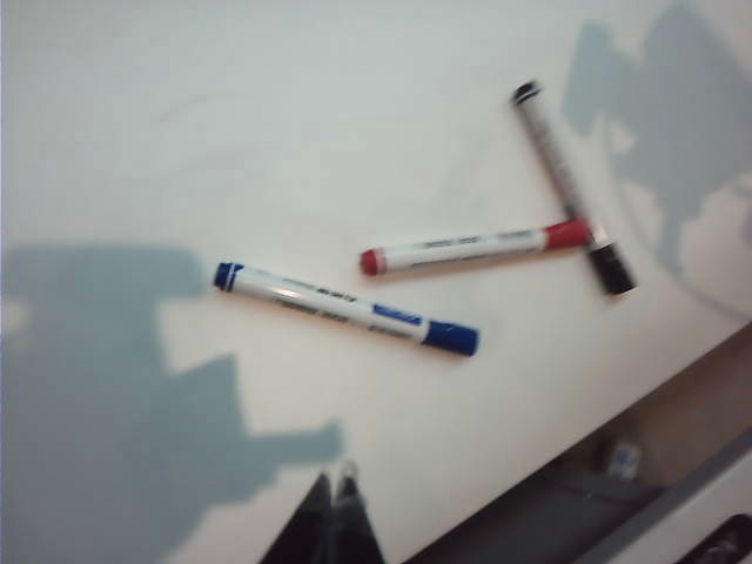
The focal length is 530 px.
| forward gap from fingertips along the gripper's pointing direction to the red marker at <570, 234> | 23.7 centimetres |
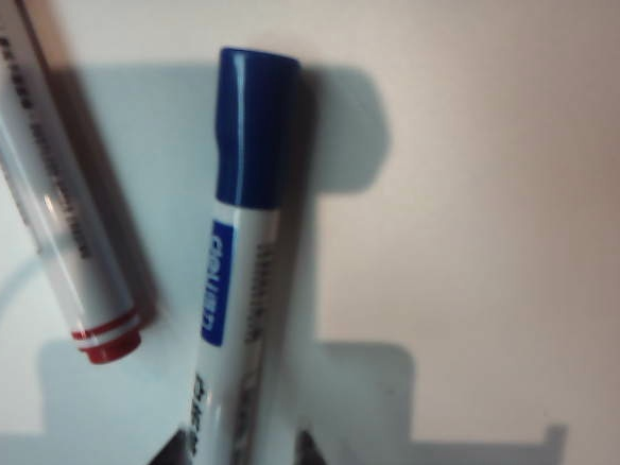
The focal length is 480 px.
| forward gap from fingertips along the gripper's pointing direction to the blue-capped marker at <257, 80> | 3.7 centimetres |
